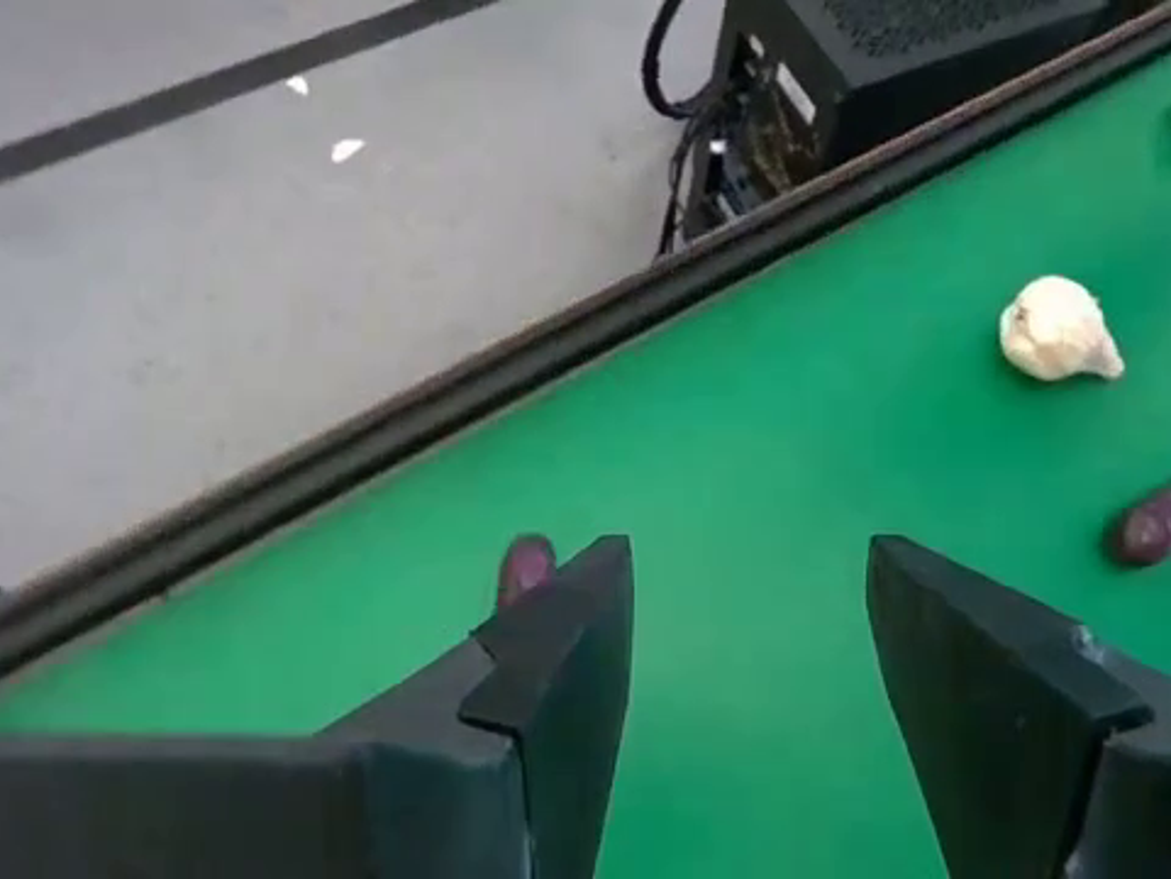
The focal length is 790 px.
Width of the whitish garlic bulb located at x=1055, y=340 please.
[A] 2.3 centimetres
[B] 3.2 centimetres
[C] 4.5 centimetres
[C] 4.5 centimetres
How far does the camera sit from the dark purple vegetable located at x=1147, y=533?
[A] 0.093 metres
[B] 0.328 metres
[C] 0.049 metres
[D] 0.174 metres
[B] 0.328 metres
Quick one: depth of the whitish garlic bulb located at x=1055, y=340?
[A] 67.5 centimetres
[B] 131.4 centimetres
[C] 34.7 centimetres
[C] 34.7 centimetres
